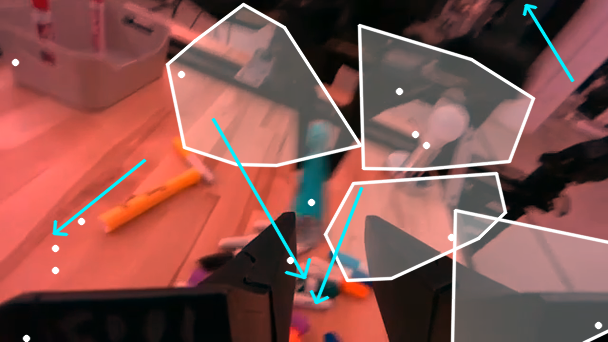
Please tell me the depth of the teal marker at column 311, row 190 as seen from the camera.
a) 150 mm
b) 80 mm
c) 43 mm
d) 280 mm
a
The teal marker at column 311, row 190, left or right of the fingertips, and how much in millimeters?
Left by 8 mm
